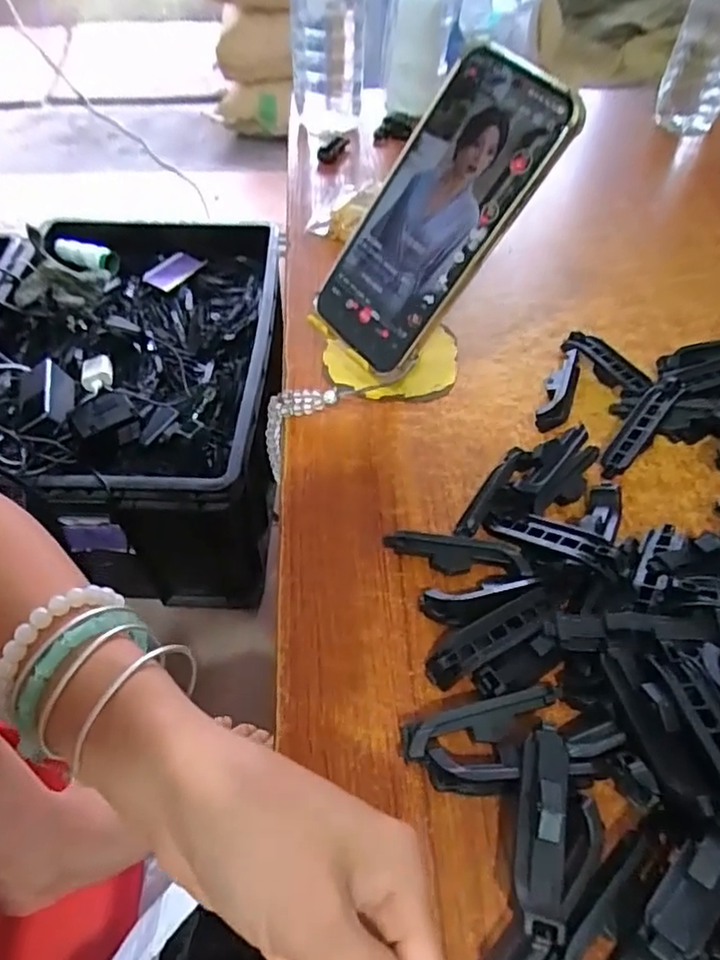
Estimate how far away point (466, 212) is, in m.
0.342
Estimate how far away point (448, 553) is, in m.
0.311
